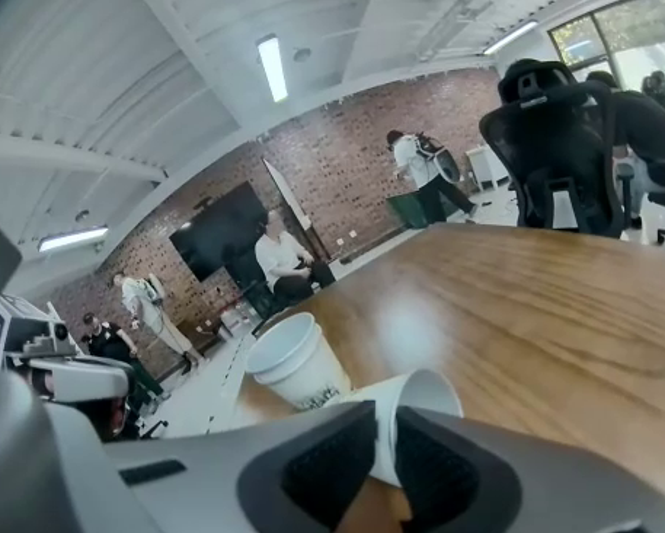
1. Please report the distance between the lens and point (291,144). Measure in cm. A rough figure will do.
327 cm
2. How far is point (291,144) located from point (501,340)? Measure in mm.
3759 mm
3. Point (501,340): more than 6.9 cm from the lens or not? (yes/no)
Yes
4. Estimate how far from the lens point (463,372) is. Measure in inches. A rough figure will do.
6 in
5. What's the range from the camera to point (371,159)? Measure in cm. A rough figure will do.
339 cm
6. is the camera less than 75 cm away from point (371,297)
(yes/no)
Yes
